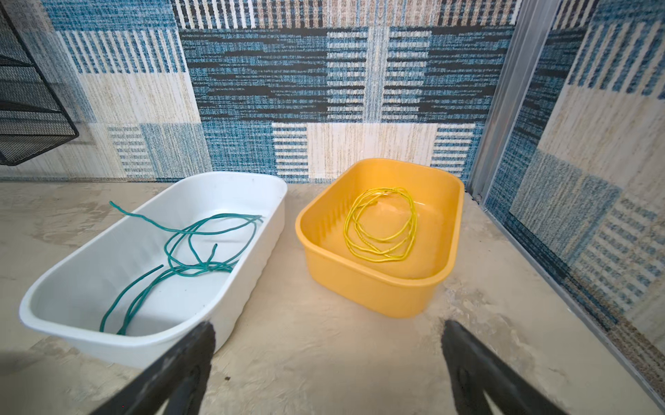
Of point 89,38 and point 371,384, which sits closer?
point 371,384

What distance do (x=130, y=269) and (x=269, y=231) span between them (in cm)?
16.0

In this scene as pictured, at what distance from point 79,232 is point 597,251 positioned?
2.287 feet

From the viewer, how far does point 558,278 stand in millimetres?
326

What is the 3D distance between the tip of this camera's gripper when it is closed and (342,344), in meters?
0.139

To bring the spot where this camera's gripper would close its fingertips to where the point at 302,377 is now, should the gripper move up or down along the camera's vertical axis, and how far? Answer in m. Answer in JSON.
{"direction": "down", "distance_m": 0.083}

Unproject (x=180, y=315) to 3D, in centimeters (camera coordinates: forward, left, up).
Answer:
(23.5, 14.9, -10.5)

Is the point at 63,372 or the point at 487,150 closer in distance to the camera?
the point at 63,372

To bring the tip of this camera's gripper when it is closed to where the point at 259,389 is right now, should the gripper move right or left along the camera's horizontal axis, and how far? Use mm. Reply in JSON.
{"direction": "left", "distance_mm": 54}

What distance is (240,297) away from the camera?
0.217m

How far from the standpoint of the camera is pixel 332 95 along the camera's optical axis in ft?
1.433

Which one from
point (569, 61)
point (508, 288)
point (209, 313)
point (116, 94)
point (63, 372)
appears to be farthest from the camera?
point (116, 94)

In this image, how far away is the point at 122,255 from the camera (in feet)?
0.835

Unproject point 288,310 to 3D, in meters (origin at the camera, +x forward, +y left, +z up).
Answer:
(0.241, 0.042, -0.102)

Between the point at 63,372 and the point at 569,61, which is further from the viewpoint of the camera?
the point at 569,61

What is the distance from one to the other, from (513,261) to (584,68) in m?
0.245

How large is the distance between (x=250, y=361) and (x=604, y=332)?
38.0cm

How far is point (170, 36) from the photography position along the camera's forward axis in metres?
0.401

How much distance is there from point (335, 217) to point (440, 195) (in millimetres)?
168

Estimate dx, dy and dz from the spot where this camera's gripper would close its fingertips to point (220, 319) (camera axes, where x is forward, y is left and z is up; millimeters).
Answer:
(95, 86, -37)

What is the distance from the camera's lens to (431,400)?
0.180m

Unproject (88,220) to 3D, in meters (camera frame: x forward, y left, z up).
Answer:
(0.377, 0.387, -0.024)

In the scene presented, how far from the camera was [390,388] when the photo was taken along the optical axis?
187mm

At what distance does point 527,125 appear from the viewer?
383 mm

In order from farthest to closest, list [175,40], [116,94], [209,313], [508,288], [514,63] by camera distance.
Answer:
1. [116,94]
2. [175,40]
3. [514,63]
4. [508,288]
5. [209,313]

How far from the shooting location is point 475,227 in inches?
14.01

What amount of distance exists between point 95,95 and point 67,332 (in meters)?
0.489
